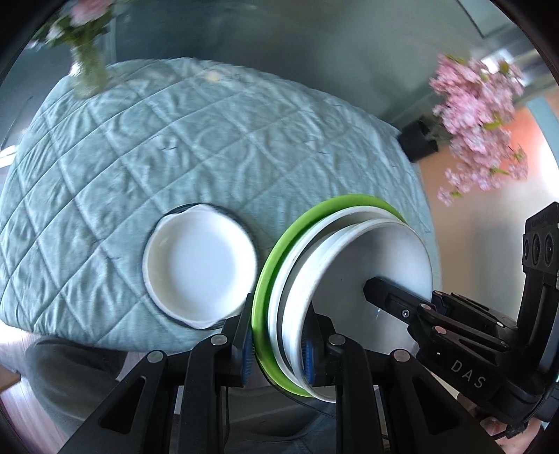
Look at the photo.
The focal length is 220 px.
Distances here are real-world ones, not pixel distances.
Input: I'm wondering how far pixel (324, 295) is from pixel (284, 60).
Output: Around 72.9 cm.
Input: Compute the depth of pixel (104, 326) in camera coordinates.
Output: The camera is 22.3 cm from pixel (104, 326).
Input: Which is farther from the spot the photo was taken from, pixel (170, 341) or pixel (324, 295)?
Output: Pixel (170, 341) is the farther one.
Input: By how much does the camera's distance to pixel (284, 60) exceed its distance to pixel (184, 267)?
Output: It's 21.7 cm farther away.
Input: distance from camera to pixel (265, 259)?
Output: 34.6 cm or so.
